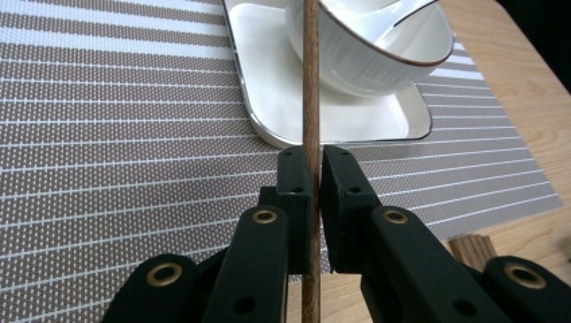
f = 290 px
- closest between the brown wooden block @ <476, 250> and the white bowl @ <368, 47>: The white bowl
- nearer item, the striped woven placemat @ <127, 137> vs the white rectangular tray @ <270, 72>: The striped woven placemat
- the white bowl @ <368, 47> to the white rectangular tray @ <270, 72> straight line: 7.8 centimeters
